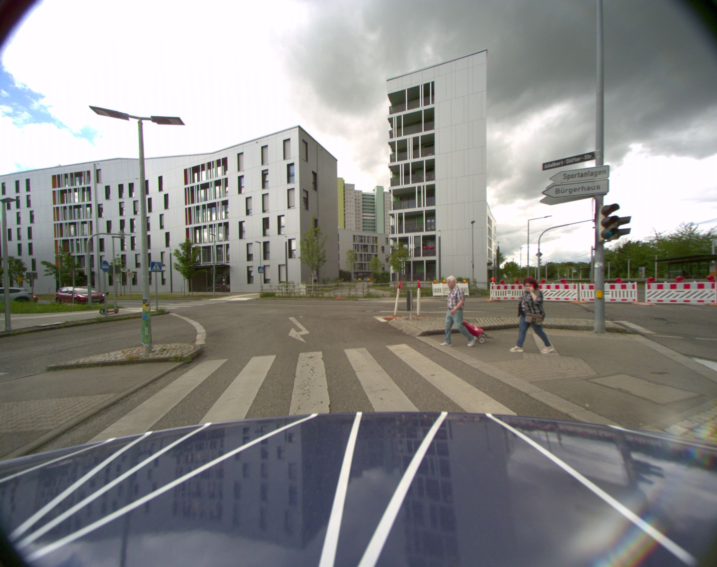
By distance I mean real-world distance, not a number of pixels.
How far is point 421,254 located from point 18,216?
233 ft

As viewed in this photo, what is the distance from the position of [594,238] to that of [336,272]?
99.1 ft

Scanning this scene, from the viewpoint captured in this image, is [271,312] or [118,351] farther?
[271,312]

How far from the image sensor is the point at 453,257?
27.4 metres

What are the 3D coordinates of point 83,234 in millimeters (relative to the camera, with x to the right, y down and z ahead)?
(-46561, -8726, 42444)

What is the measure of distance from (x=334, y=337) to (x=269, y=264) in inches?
959

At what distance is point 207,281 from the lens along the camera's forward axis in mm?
34650

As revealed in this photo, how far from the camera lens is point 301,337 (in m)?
7.97

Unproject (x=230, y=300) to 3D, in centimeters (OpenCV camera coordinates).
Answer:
(-1177, 129, 2290)

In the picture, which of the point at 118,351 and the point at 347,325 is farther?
the point at 347,325

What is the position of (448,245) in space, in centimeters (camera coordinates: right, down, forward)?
(968, -446, 2748)

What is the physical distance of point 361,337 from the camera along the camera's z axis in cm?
783

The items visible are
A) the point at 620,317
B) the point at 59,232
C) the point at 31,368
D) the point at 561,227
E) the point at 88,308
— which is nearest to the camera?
the point at 31,368

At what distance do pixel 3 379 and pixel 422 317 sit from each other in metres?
11.8

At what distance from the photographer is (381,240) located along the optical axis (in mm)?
78818

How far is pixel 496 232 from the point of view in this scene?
74674 millimetres

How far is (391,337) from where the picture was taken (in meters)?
7.73

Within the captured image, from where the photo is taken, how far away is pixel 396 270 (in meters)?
26.9

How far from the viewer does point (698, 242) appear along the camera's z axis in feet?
144

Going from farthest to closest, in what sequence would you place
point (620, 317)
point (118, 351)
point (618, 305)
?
point (618, 305) → point (620, 317) → point (118, 351)

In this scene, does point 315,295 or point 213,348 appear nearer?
point 213,348

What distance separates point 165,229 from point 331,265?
25816mm

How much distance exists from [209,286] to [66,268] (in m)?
21.7
